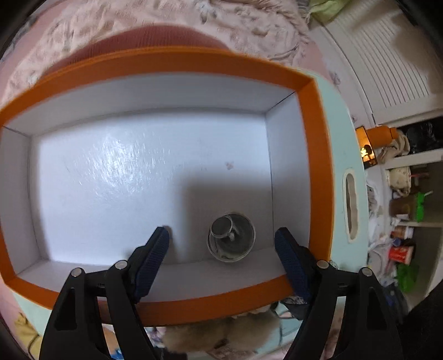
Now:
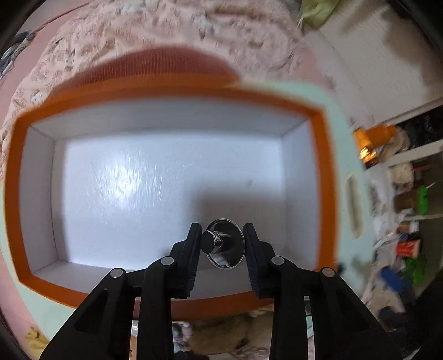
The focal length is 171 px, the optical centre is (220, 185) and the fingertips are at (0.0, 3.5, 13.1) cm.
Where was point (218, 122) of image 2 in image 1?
[207, 101]
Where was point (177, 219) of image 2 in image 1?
[157, 211]
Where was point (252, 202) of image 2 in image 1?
[237, 191]
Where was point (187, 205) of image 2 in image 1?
[168, 195]
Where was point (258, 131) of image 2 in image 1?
[243, 108]
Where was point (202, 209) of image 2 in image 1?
[182, 199]
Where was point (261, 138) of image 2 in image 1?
[245, 117]
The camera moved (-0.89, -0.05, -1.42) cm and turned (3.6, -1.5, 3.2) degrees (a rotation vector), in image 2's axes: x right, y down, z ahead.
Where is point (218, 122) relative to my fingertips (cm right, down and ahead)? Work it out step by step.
Same point in image 1: (207, 101)
Lens distortion: too large to triangulate
Depth by eye ≈ 14.1 cm
Right of the camera ≈ -0.2 cm
Down from the camera ≈ -5.4 cm
From the fingertips = (right, down, depth) - fingertips = (-0.2, -5.4, 14.1) - (0.0, 3.5, 13.1) = (-0.2, -8.9, 1.0) cm
Would the fingertips close on that exact spot? no
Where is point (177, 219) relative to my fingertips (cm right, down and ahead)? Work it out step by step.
Same point in image 1: (157, 211)
Lens distortion: too large to triangulate
Depth by eye ≈ 14.0 cm
Right of the camera ≈ -3.7 cm
Down from the camera ≈ 2.9 cm
From the fingertips = (right, down, depth) - fingertips = (-3.7, 2.9, 14.0) - (0.0, 3.5, 13.1) = (-3.7, -0.6, 0.9) cm
Would the fingertips close on that exact spot? maybe
